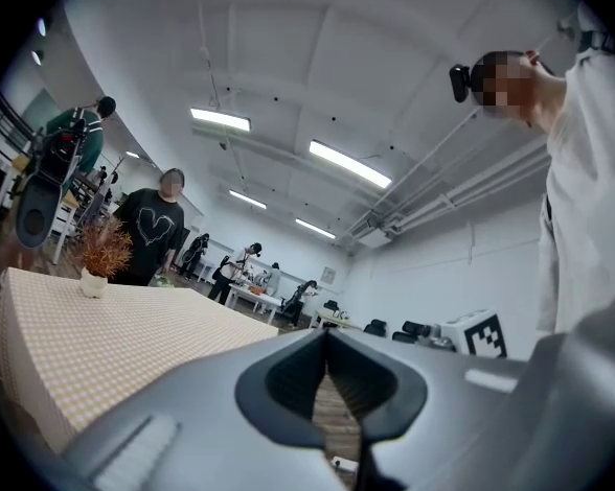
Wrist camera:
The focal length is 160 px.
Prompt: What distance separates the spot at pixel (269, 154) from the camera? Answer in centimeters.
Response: 304.5

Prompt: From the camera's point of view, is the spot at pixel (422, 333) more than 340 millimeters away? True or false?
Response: false

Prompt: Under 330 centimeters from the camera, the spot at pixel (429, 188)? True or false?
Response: true

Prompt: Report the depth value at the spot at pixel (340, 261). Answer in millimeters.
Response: 5288

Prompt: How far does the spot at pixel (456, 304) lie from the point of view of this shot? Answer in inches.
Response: 54.4

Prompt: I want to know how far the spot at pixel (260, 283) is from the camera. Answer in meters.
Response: 4.156

